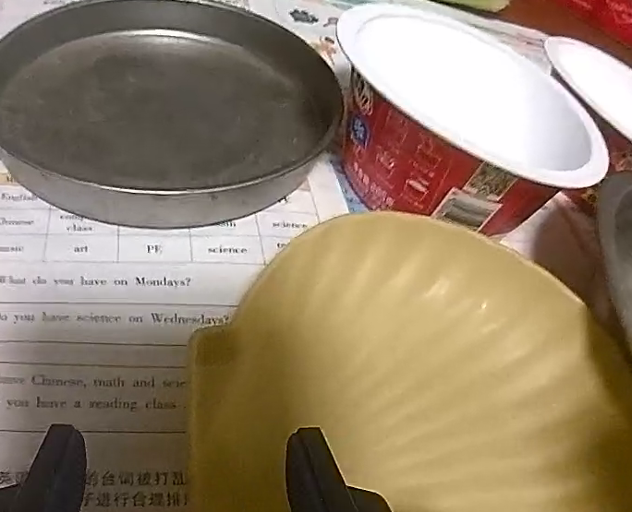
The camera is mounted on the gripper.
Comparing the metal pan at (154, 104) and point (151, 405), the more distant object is the metal pan at (154, 104).
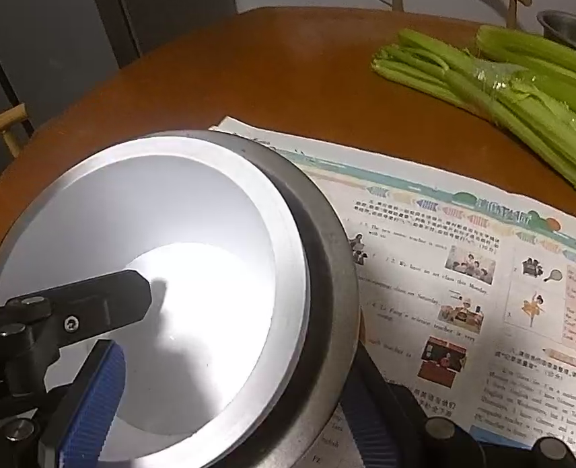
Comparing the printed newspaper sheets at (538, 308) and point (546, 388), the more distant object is the printed newspaper sheets at (538, 308).
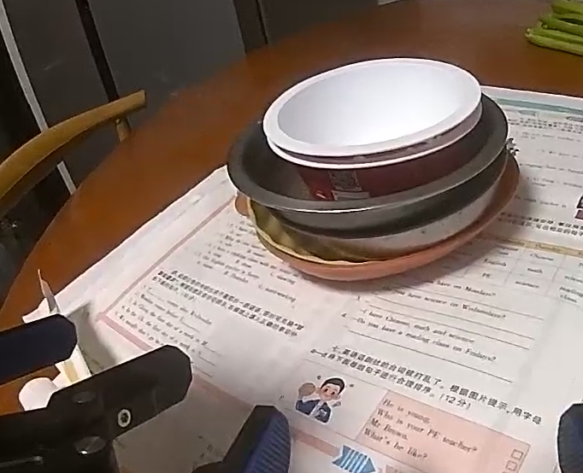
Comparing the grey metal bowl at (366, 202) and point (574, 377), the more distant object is the grey metal bowl at (366, 202).
